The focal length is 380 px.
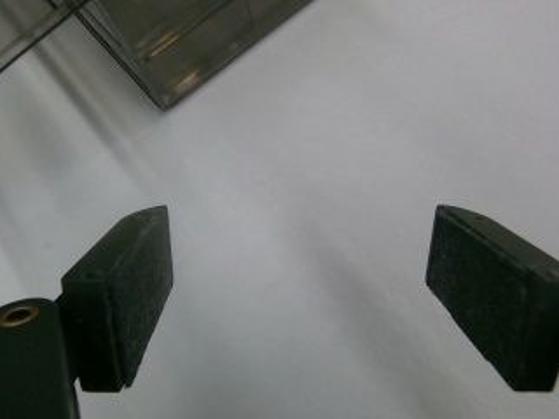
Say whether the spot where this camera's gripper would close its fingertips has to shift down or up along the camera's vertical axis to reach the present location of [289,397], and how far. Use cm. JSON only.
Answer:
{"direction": "down", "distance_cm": 6.5}

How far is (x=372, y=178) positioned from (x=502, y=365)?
10.7 centimetres

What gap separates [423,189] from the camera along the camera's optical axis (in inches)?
6.69

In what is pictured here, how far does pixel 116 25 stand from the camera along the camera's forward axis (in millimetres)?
144

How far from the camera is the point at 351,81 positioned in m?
0.193

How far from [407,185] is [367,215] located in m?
0.023

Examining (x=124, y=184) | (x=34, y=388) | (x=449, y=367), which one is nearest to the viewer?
(x=34, y=388)

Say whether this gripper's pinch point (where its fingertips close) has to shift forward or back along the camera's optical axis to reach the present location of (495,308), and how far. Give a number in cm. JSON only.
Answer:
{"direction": "back", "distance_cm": 3.4}

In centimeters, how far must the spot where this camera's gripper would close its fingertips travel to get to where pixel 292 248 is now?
5.5

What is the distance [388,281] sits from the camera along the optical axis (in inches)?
6.24

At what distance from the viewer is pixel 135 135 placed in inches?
7.69

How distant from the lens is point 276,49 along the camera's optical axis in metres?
0.204

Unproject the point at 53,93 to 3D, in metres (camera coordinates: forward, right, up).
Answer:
(0.211, -0.129, 0.066)

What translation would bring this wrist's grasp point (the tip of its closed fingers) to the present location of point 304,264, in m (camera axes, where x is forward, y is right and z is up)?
(0.052, 0.005, -0.015)

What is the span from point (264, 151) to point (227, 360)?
3.79 inches

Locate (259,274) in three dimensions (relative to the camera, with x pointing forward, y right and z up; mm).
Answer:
(165, -9, -28)

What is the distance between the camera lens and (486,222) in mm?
89

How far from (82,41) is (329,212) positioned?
0.591ft

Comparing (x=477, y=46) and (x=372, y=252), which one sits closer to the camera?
(x=372, y=252)

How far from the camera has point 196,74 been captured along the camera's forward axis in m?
0.193

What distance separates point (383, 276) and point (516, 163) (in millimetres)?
79

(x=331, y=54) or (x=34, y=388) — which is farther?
(x=331, y=54)

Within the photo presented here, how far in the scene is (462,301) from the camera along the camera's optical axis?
3.53 inches

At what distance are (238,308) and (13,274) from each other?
11.1 cm

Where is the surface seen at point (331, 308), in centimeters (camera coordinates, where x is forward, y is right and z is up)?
(15.7, 2.1, -4.1)

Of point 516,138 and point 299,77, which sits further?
point 299,77

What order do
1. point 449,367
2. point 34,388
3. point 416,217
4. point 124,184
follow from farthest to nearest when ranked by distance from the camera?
1. point 124,184
2. point 416,217
3. point 449,367
4. point 34,388
